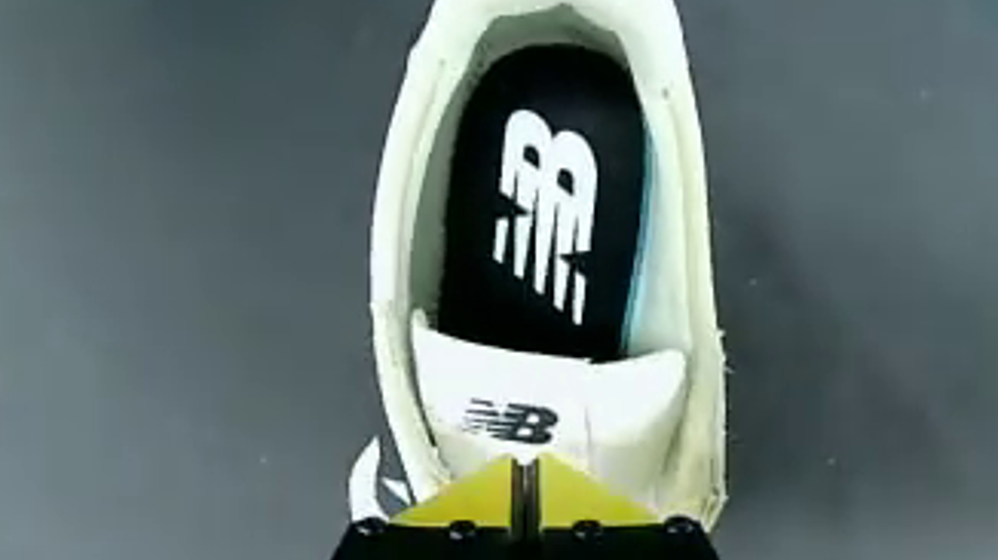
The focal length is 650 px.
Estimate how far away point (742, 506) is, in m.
0.231
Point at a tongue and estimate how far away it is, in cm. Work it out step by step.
Position in the image: (497, 402)
Endpoints: (422, 392), (670, 428)
Apparent size = √((670 - 422)² + (428 - 392)²) = 251 px
True size ≈ 5.1 cm
Distance = focal length · true size / apparent size = 650 · 5.1 / 251 = 13.2 cm
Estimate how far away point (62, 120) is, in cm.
21.3
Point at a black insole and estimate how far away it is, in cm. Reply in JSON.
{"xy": [543, 203], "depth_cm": 18.6}
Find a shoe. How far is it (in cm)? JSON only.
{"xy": [543, 310], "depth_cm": 18.7}
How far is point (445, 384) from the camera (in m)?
0.126
